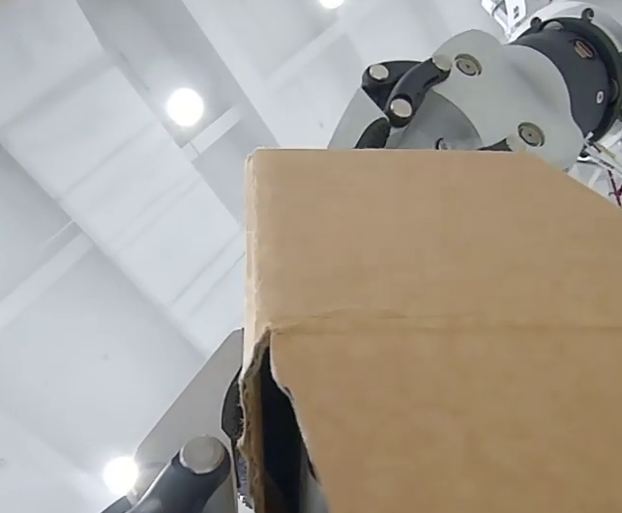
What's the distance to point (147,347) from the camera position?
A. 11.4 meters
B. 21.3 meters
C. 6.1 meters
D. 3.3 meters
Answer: C
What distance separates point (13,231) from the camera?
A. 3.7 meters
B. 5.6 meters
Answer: B
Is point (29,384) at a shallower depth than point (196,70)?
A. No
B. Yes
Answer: B
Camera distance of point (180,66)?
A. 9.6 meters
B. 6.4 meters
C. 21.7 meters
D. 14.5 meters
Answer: B
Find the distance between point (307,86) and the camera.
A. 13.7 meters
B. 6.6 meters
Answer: B
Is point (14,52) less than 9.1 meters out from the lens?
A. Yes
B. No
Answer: A
